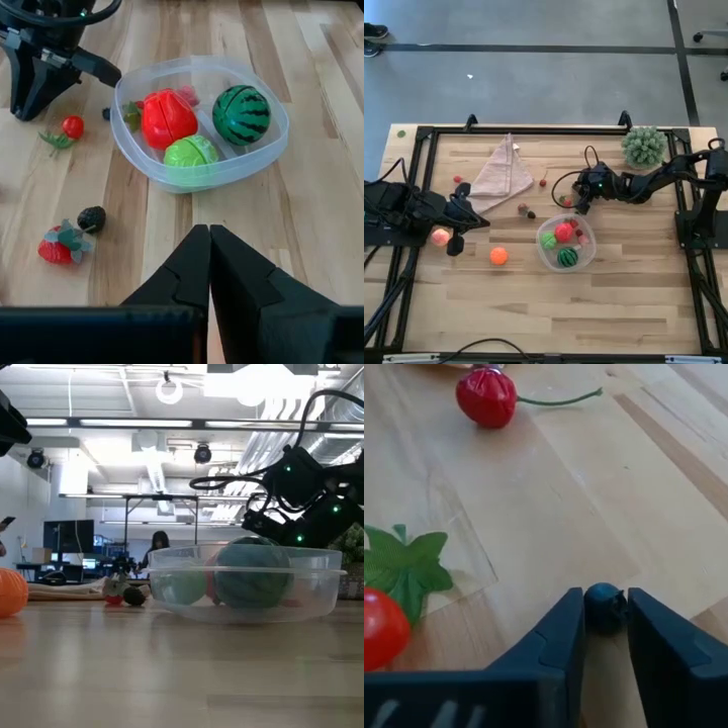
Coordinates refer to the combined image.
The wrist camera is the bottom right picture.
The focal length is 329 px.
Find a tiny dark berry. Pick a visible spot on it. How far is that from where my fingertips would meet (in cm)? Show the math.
Where the fingertips would meet: pixel (610, 603), depth ~ 10.9 cm
Tiny dark berry: pixel (603, 604), depth ~ 10.6 cm
Forward = object depth - fingertip depth = 10.6 - 10.9 = -0.3 cm
Right of the fingertips ~ -0.3 cm
Down from the fingertips ~ 0.0 cm
Total distance = sqrt(forward**2 + right**2 + down**2) = sqrt((-0.3)**2 + (-0.3)**2 + 0.0**2) = 0.4 cm
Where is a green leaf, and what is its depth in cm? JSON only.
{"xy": [408, 575], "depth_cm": 11.3}
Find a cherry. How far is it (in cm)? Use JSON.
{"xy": [487, 396], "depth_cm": 14.1}
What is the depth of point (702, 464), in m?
0.145
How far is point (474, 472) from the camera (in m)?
0.137
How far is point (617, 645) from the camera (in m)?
0.106
